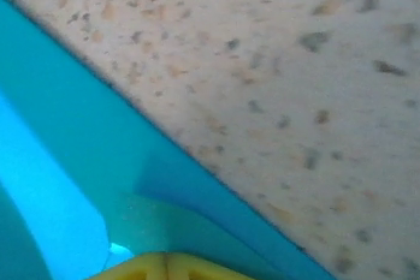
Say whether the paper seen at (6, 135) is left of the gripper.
yes
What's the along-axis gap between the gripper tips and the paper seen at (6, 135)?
1.8 inches ahead.
